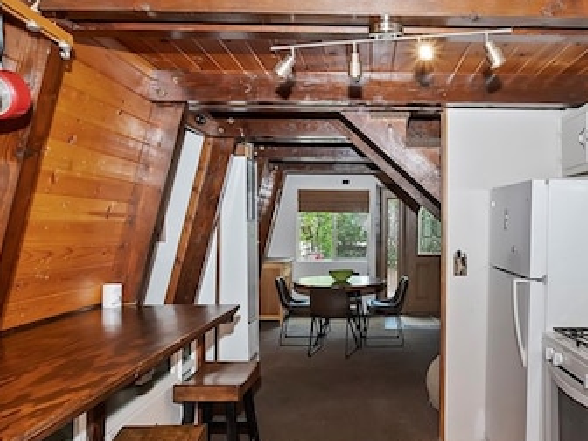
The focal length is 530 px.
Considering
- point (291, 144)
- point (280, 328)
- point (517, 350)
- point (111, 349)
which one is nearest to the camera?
point (111, 349)

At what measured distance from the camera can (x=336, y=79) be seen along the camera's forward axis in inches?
121

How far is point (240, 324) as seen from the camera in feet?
15.5

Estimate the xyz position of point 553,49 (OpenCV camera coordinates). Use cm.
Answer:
(129, -85, 243)

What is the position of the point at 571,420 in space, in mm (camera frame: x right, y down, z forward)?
(1182, 858, 2067)

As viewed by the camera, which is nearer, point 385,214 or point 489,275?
point 489,275

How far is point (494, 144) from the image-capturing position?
3299 mm

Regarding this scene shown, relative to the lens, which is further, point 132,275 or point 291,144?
point 291,144

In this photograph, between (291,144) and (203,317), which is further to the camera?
(291,144)

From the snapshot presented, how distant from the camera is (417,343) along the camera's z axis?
635cm

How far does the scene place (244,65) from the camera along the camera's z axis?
2977 mm

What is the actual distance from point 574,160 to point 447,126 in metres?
0.83

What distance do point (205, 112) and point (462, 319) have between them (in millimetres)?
2204

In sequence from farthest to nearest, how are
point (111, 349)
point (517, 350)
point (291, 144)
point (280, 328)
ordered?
point (280, 328) > point (291, 144) > point (517, 350) > point (111, 349)

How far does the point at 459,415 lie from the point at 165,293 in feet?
7.69

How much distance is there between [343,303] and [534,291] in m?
3.50

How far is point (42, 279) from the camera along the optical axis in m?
2.70

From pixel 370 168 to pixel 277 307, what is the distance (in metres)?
2.51

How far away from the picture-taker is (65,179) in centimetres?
258

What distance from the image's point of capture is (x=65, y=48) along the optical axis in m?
1.83

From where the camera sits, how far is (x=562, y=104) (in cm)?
301

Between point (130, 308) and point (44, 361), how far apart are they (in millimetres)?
1256

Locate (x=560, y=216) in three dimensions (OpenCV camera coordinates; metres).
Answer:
(1.30, -0.02, 2.38)
